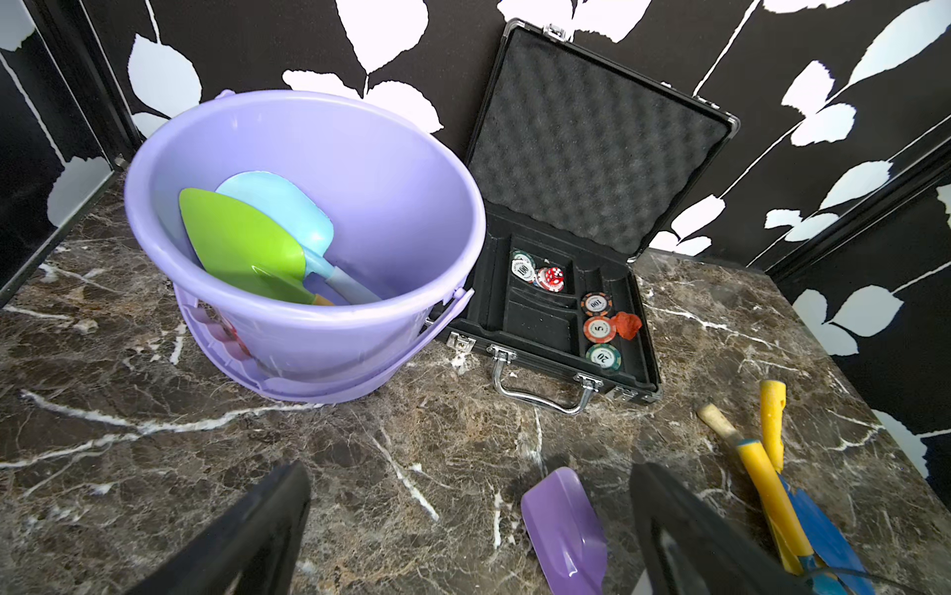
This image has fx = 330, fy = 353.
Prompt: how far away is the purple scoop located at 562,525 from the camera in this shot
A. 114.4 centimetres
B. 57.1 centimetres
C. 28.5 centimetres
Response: C

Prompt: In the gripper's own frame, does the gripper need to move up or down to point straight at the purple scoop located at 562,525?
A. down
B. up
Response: A

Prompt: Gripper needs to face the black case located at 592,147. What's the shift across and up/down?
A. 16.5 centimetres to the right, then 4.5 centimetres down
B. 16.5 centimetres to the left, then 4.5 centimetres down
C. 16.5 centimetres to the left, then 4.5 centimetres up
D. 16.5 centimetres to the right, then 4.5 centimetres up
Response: D

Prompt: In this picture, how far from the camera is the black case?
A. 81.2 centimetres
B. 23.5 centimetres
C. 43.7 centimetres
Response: C

